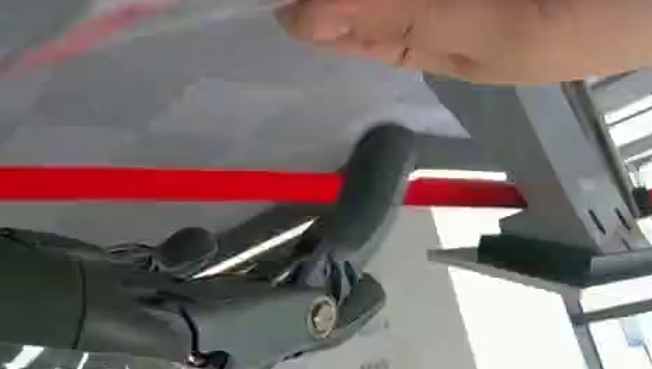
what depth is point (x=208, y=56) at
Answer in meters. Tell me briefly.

The z-distance from the camera to point (x=208, y=56) is 2.087 meters.

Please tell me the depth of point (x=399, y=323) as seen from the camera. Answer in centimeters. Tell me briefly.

In this image, the depth of point (x=399, y=323) is roughly 332.7 centimeters.

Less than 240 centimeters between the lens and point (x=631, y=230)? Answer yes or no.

yes

